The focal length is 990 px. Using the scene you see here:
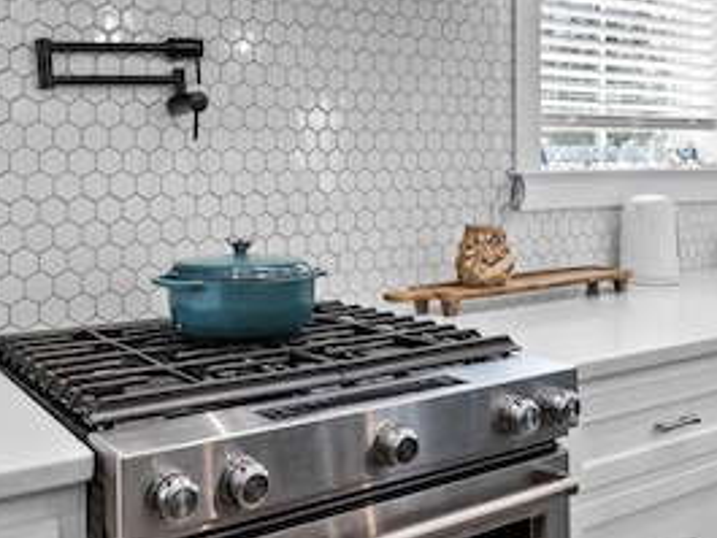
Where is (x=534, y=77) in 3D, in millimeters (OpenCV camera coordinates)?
(451, -500, 2579)

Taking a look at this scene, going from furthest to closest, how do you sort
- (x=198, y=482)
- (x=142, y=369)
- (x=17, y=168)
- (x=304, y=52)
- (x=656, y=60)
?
1. (x=656, y=60)
2. (x=304, y=52)
3. (x=17, y=168)
4. (x=142, y=369)
5. (x=198, y=482)

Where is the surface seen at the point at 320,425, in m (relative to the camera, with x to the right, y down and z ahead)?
(-0.05, 0.20, 1.33)

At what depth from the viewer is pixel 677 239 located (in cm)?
297

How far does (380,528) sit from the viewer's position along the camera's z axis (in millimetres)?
1415

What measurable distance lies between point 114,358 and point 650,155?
2.01 metres

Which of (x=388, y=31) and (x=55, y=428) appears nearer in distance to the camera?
(x=55, y=428)

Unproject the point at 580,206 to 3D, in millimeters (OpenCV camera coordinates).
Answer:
(590, -172, 2711)

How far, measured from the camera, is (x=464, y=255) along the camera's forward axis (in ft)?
7.54

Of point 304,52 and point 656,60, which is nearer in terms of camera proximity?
point 304,52

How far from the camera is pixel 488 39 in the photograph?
2472 mm

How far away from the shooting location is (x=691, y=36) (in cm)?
313

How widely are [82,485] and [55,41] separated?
36.0 inches

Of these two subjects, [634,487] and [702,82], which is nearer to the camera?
[634,487]

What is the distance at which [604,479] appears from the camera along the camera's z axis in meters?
1.81

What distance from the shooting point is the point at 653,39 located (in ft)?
9.86

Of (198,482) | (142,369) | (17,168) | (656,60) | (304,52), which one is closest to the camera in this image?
(198,482)

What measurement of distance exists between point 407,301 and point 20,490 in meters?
1.19

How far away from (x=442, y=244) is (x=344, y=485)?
111cm

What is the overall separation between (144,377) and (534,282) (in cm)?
121

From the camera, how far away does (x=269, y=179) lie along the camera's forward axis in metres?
2.09

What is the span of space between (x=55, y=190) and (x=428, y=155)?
3.05ft

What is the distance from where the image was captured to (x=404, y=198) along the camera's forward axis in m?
2.32
